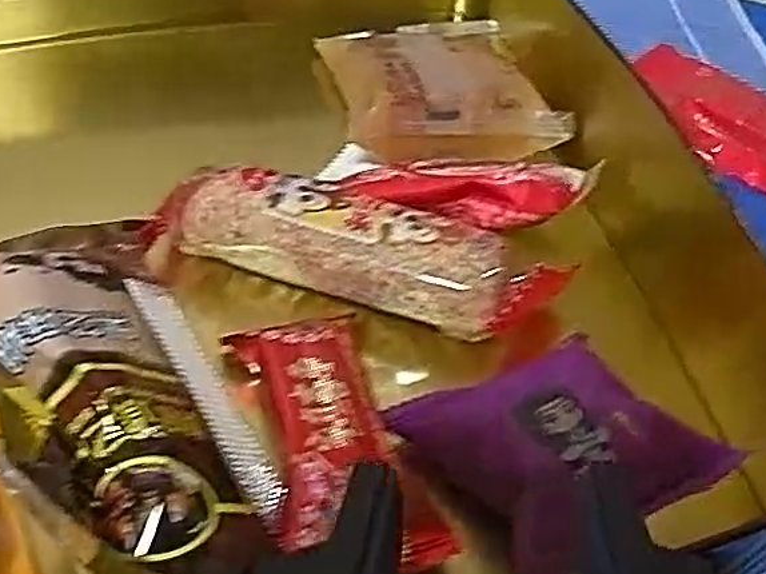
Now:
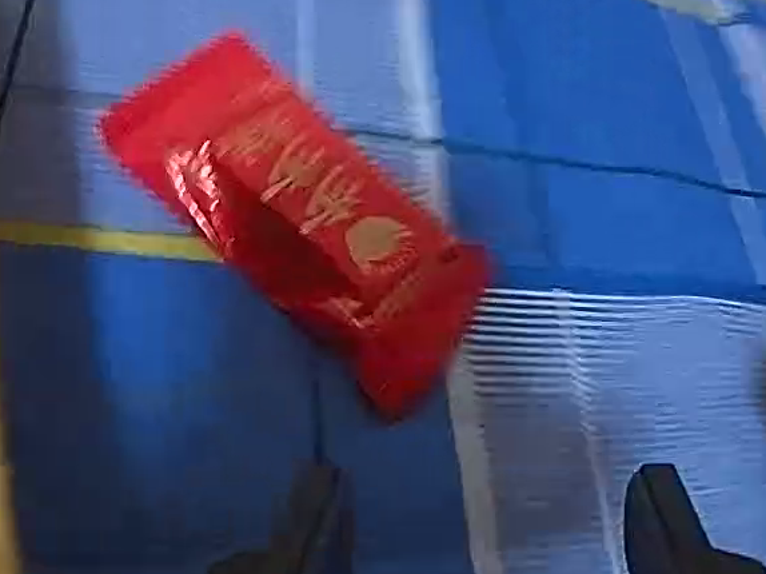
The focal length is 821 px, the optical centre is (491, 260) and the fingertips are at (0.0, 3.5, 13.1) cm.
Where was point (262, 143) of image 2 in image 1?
[721, 94]
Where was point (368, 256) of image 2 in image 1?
out of view
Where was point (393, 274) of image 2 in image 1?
out of view
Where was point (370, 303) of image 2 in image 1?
out of view
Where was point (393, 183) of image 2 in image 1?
out of view
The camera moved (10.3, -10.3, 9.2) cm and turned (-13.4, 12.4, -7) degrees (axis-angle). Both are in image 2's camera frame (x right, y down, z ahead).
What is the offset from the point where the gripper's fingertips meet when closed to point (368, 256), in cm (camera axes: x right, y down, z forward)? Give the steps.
Match in image 1: out of view, so can't triangulate
Depth by eye ≈ 22.0 cm
Right of the camera = (x − centre x) × depth / focal length = (368 − 491) × 22.0 / 821 = -3.3 cm
Down from the camera = (y − centre y) × depth / focal length = (256 − 260) × 22.0 / 821 = -0.1 cm
From the fingertips = (right, down, depth) − fingertips = (-3.3, -0.1, 22.0) − (0.0, 3.5, 13.1) = (-3.3, -3.6, 8.9) cm
Between the fingers? no
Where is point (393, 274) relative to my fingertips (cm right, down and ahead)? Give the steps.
Match in image 1: out of view, so can't triangulate
Depth by eye ≈ 22.1 cm
Right of the camera = (x − centre x) × depth / focal length = (393 − 491) × 22.1 / 821 = -2.6 cm
Down from the camera = (y − centre y) × depth / focal length = (274 − 260) × 22.1 / 821 = 0.4 cm
From the fingertips = (right, down, depth) − fingertips = (-2.6, 0.4, 22.1) − (0.0, 3.5, 13.1) = (-2.6, -3.1, 9.0) cm
Between the fingers? no
